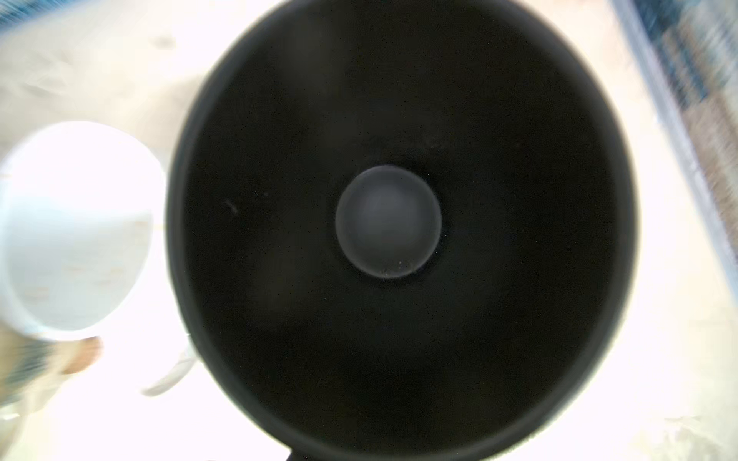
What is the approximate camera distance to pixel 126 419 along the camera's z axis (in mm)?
208

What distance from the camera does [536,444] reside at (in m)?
0.181

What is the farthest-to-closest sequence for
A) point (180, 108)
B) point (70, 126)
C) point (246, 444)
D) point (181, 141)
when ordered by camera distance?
point (180, 108) > point (246, 444) > point (70, 126) > point (181, 141)

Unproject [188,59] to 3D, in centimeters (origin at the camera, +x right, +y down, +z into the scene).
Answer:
(-15.9, -14.2, 23.4)

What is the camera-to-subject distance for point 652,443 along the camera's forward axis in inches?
6.93

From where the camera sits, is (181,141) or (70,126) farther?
(70,126)

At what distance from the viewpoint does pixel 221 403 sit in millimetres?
202

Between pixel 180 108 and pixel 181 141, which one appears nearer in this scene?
pixel 181 141

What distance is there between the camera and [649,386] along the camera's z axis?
0.588 ft

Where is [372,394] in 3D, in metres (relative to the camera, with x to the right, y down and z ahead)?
(0.002, 0.045, 0.074)

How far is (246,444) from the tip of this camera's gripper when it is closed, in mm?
172

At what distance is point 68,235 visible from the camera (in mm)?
137

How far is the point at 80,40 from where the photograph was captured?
0.247 meters

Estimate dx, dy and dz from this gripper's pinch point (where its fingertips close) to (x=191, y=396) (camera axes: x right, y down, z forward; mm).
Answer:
(-136, 75, 110)

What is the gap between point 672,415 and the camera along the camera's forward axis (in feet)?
0.579

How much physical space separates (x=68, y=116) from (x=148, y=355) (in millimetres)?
219

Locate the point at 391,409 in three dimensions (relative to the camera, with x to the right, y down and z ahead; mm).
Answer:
(7, 44, 66)

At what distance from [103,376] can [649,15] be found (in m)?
0.557

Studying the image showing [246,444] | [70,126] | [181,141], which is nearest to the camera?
[181,141]

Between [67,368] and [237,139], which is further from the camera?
[67,368]

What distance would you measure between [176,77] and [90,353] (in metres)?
0.229

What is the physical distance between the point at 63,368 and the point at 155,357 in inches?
3.01

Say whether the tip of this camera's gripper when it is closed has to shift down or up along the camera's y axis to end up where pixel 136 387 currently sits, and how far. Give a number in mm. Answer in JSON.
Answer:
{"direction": "down", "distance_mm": 70}

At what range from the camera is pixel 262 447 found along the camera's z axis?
0.645 ft

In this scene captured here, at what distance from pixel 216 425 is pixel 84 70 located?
321 mm

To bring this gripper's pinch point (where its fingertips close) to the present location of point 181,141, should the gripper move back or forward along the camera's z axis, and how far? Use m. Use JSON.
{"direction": "back", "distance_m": 0.040}

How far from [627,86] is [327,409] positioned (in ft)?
0.955
